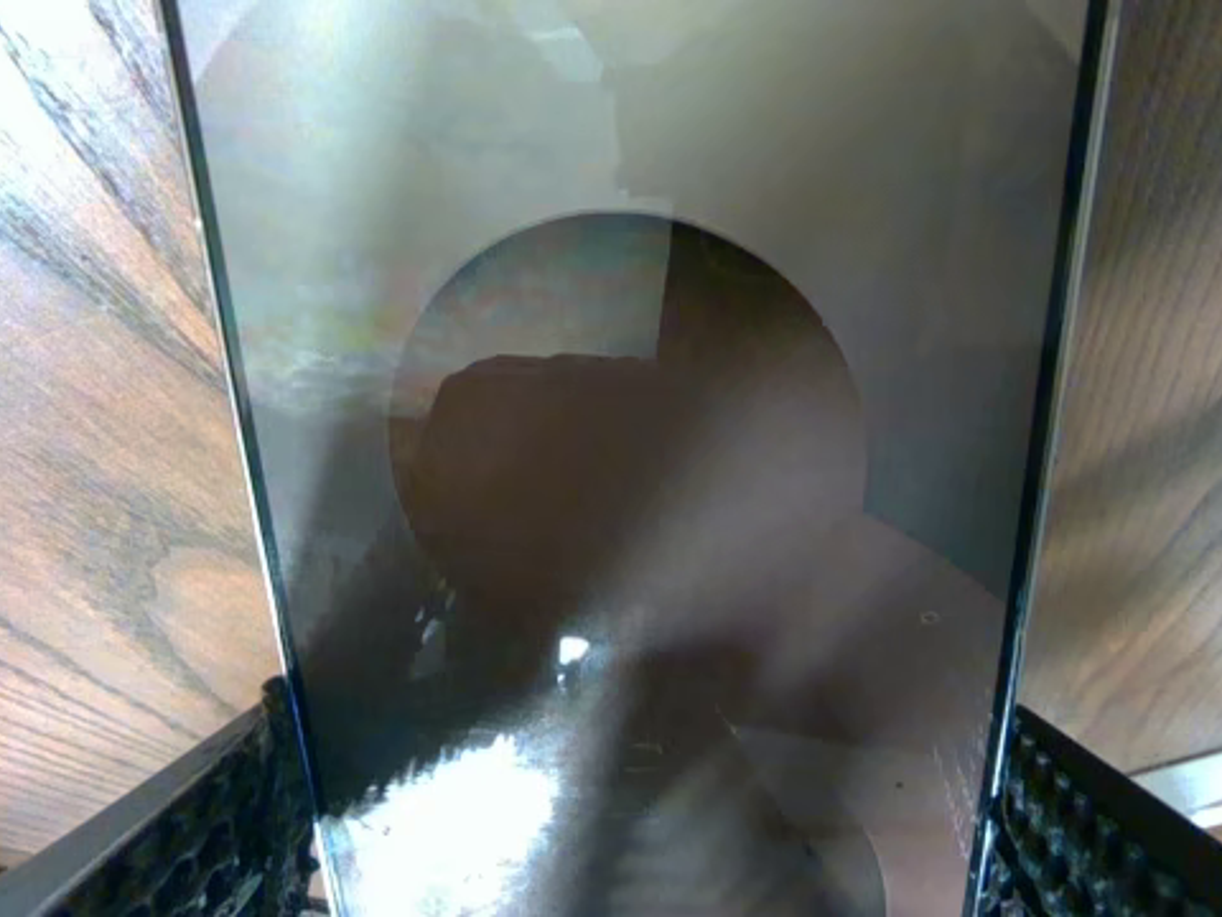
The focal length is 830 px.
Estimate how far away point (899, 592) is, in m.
0.085
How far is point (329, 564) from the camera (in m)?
0.086
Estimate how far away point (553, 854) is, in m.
0.097
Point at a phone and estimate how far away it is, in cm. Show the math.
Pixel: (645, 245)
Endpoints: (245, 457), (1047, 457)
Apparent span = 1047 - 245 = 802 px
Actual span: about 7.9 cm
Distance from the camera = focal length * actual span / apparent span = 830 * 7.9 / 802 = 8.2 cm
